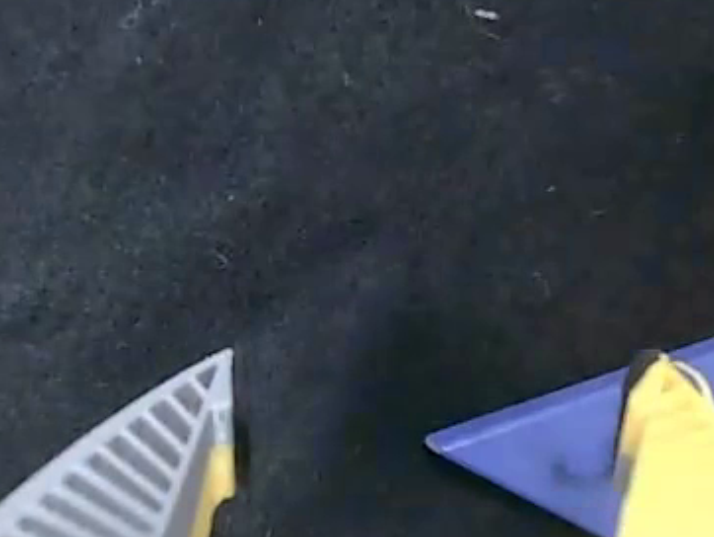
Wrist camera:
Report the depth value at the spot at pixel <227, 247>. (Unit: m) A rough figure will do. Roughly 0.16 m.
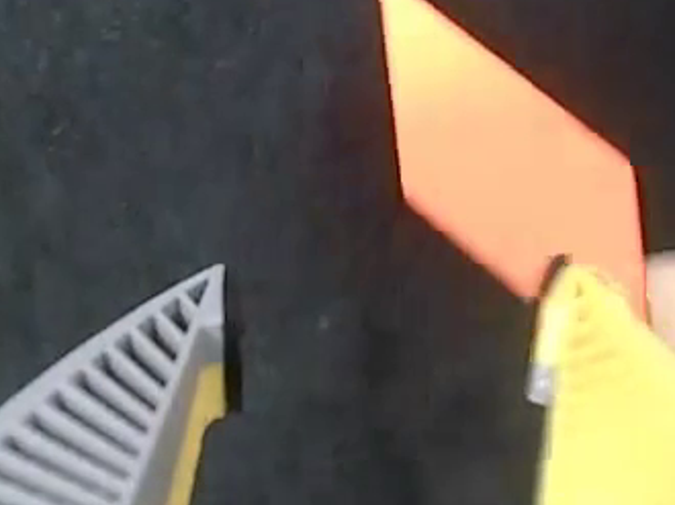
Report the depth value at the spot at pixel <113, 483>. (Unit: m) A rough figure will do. Roughly 0.09 m.
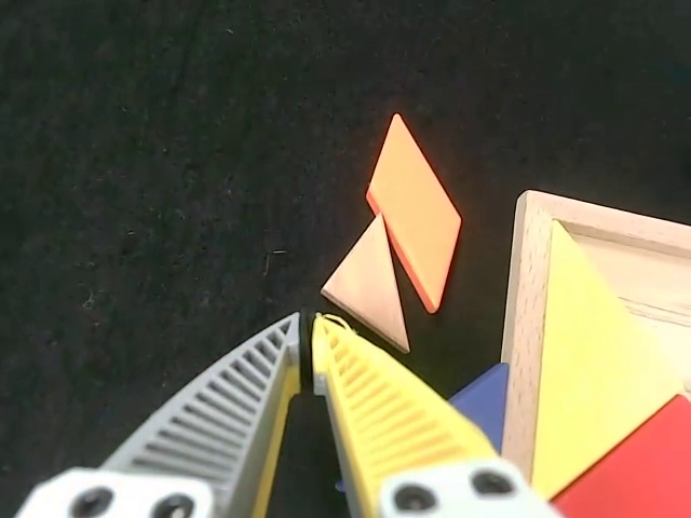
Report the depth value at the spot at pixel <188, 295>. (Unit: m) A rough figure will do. Roughly 0.16 m.
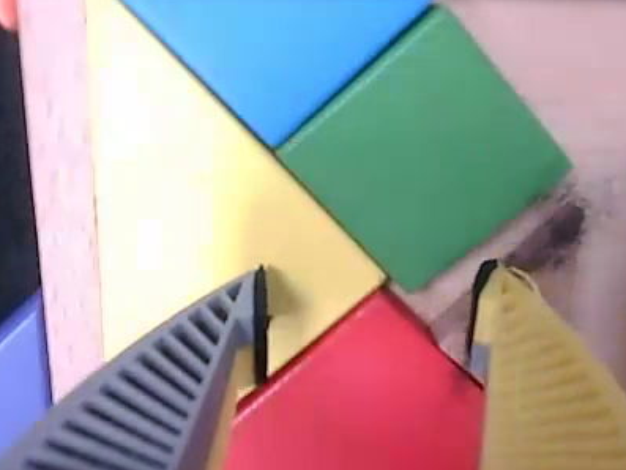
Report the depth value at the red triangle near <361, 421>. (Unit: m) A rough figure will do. Roughly 0.14 m.
